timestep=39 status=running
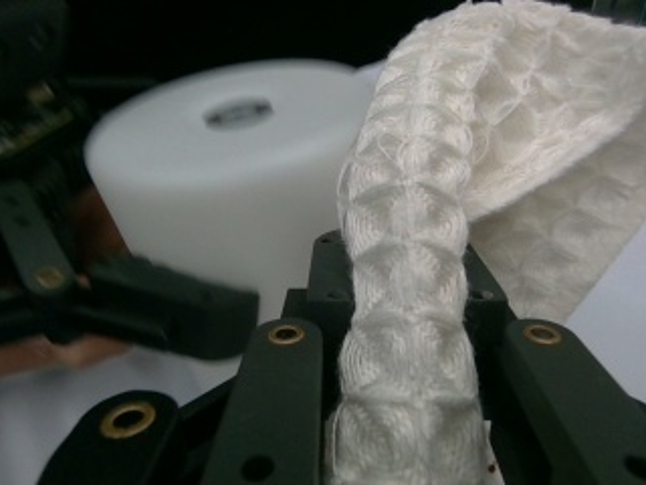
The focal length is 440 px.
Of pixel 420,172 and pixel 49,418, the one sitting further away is pixel 49,418.
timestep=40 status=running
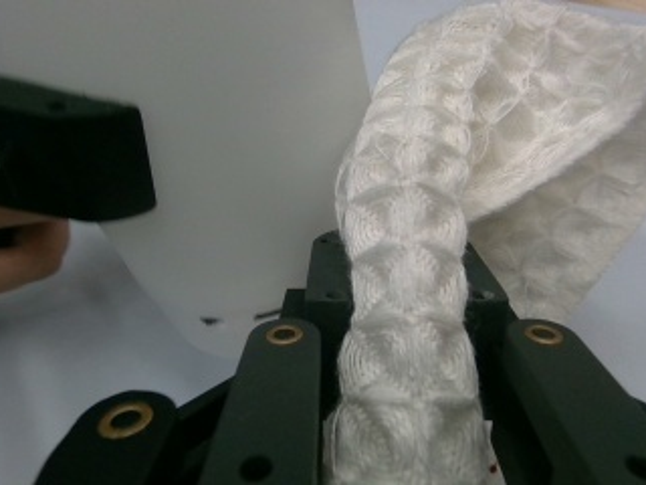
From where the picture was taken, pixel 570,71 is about 9.7 cm away.
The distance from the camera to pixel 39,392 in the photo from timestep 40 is 18.7 cm.
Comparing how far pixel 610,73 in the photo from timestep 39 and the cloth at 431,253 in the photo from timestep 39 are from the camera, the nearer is the cloth at 431,253 in the photo from timestep 39.
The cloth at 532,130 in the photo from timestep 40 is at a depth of 9.9 cm.
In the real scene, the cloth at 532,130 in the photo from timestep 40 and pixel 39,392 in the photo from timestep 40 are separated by 20.7 cm, point to point.
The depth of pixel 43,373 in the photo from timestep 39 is 25.3 cm.
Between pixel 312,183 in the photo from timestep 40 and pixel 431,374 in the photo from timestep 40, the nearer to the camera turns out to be pixel 431,374 in the photo from timestep 40.
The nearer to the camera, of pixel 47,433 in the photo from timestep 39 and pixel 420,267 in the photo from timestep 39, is pixel 420,267 in the photo from timestep 39.
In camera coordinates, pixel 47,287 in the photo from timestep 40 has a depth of 23.2 cm.
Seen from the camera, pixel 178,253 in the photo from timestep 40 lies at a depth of 12.6 cm.
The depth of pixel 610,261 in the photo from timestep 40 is 12.6 cm.
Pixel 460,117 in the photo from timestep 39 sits 8.5 cm from the camera.
